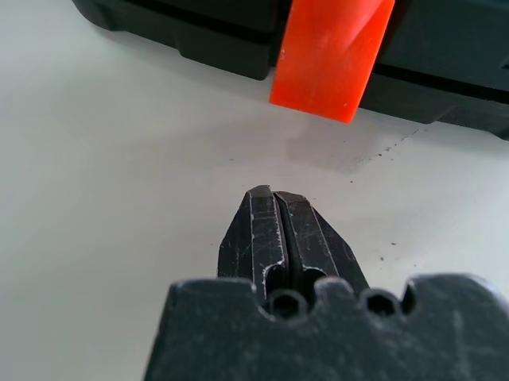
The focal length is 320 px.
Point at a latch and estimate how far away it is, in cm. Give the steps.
Position in the image: (331, 52)
Endpoints: (283, 38), (374, 63)
Size in pixels = sqrt((374 - 283)**2 + (63 - 38)**2) = 94 px
True size ~ 2.8 cm
Depth = focal length * true size / size in pixels = 320 * 2.8 / 94 = 9.5 cm
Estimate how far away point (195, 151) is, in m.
0.13
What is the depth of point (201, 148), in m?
0.13
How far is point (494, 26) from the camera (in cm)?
9.0
